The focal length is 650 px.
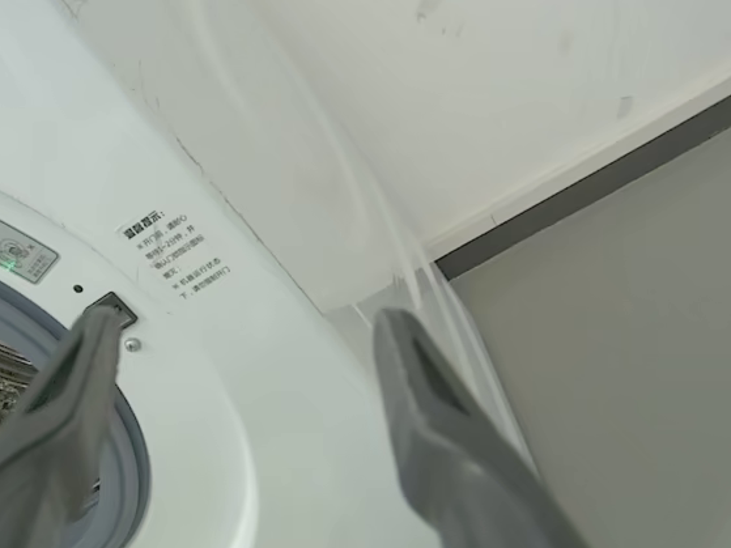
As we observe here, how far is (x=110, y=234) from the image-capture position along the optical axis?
287 mm

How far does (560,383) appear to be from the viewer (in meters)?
0.78

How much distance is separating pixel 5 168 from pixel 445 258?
0.79 meters

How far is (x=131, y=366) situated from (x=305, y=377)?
0.10 metres

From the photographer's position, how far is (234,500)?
40.8cm

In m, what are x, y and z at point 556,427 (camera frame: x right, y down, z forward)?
(0.201, 0.165, 0.743)

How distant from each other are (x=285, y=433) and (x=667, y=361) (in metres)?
0.51

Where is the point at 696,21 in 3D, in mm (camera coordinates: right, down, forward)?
(387, -300, 856)

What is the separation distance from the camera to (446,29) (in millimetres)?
838

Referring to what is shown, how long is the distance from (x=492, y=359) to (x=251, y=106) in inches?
21.38

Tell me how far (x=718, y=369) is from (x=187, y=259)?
586mm

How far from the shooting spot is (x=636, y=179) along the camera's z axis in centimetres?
96.1

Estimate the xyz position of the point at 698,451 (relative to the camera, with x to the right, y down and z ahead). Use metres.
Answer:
(0.296, 0.161, 0.642)

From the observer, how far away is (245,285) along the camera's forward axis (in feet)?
1.02

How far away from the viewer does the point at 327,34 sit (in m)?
0.83

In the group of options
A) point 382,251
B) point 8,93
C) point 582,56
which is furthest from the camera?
point 582,56

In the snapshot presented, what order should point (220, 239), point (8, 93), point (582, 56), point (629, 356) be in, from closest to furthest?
point (8, 93) < point (220, 239) < point (629, 356) < point (582, 56)

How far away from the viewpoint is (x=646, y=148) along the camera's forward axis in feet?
3.06

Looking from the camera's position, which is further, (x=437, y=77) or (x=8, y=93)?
(x=437, y=77)

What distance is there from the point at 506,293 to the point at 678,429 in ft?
1.04

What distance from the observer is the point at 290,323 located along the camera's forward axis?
0.32 m

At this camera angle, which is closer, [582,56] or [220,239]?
[220,239]

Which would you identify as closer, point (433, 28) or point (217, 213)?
point (217, 213)
